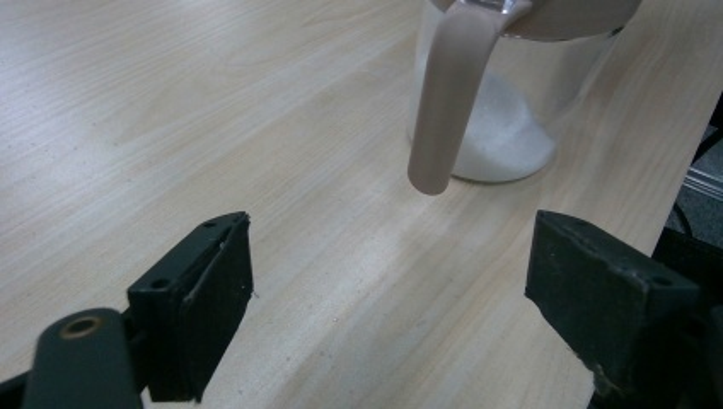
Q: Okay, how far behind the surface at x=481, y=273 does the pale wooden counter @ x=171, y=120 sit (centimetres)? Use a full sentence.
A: The depth of the pale wooden counter @ x=171, y=120 exceeds that of the surface at x=481, y=273 by 5.7 centimeters.
